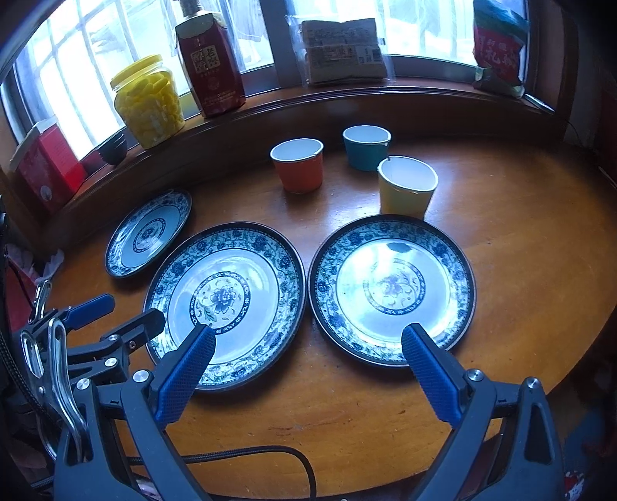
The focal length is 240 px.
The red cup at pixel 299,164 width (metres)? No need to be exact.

Probably around 0.06 m.

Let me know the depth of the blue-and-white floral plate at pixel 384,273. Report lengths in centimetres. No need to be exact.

The blue-and-white floral plate at pixel 384,273 sits about 20 cm away.

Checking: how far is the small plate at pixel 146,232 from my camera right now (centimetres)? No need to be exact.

29 cm.

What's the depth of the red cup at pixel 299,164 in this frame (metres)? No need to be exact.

Estimated at 0.26 m.

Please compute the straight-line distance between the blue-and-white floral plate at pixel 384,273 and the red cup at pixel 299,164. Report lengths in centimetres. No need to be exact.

That's roughly 16 cm.

